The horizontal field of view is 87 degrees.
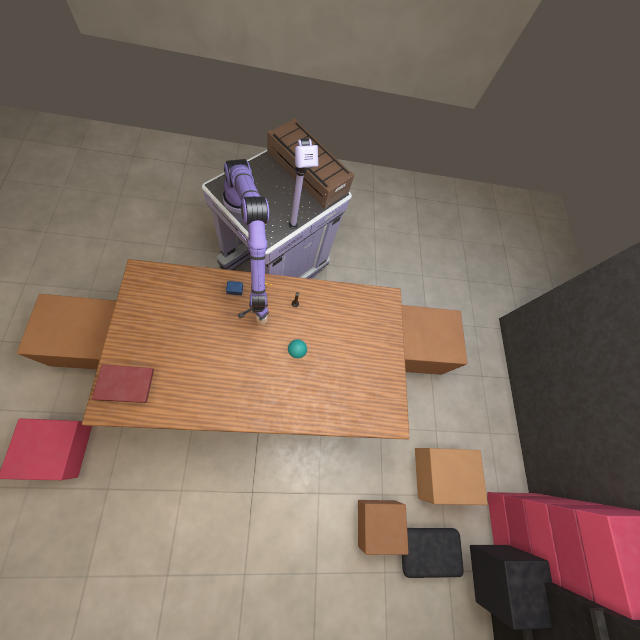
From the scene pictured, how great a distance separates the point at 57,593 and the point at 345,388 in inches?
79.03

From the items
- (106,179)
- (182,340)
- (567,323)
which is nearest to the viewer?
(182,340)

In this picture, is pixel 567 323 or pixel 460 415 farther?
pixel 460 415

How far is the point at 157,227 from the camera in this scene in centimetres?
280.1

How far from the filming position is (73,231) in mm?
2668

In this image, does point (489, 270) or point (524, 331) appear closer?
point (524, 331)

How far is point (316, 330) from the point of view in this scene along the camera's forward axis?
1911mm

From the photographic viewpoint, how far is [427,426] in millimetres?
2569

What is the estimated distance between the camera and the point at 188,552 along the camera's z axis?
2.051m

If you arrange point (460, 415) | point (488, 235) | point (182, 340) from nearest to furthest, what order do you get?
1. point (182, 340)
2. point (460, 415)
3. point (488, 235)

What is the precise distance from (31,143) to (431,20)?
3855 mm

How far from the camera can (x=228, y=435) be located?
2321 mm

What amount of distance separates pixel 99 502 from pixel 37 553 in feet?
1.234

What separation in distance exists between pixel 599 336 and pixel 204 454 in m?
2.658

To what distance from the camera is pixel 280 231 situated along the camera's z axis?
186.0cm

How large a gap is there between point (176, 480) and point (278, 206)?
6.090ft

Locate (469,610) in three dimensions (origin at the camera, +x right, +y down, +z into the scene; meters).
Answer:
(0.978, 1.901, 2.181)

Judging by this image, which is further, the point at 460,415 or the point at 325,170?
the point at 460,415

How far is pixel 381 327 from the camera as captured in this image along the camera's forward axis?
1984 millimetres

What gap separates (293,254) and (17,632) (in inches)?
102.26

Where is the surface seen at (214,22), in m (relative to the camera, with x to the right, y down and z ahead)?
(-1.049, -2.957, 3.312)

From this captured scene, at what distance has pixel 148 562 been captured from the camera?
78.83 inches

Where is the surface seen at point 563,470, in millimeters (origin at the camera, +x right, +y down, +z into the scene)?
(1638, 1013, 2243)
